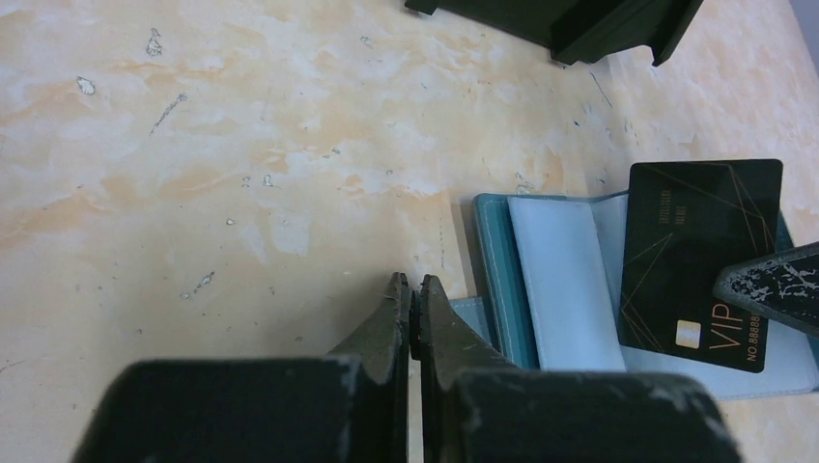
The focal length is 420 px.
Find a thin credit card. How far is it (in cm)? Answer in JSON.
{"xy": [703, 204], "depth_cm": 17.5}
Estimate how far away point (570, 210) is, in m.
0.187
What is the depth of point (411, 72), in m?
0.184
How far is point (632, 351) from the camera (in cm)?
18.8
